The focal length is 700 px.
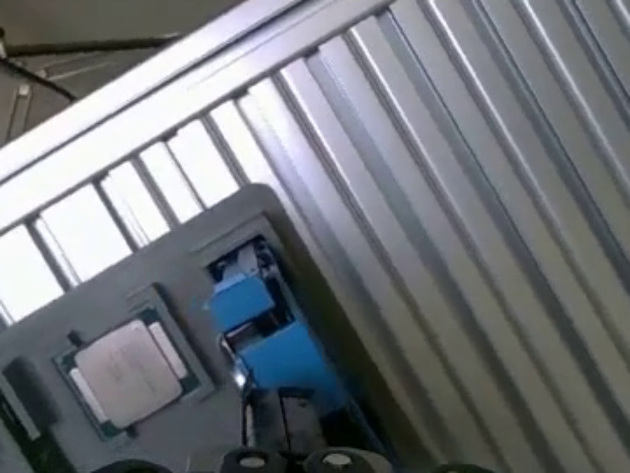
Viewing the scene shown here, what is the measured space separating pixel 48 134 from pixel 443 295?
215 millimetres

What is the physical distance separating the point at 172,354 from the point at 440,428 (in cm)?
14.1

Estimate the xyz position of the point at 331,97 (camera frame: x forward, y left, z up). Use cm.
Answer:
(35.4, -0.8, 7.1)

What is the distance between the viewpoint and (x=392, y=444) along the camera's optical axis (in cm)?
35.9

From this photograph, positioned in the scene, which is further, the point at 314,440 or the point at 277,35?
the point at 277,35

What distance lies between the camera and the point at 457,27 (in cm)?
36.0

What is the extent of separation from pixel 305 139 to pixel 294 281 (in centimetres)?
7.1

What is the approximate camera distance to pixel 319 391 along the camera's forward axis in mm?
190

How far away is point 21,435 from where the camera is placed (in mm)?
315

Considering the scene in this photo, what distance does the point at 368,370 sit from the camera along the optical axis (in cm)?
35.8

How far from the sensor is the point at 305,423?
0.526 feet

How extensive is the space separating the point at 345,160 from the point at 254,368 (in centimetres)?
18.5

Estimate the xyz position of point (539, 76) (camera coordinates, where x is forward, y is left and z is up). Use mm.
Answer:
(365, -113, 82)

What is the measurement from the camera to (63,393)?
32.2 cm

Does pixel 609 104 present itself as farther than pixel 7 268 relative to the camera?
Yes

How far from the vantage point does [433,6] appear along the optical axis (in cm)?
36.0

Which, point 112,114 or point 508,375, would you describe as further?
point 508,375

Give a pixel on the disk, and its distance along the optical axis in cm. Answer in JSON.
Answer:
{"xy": [275, 345], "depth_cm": 18.9}
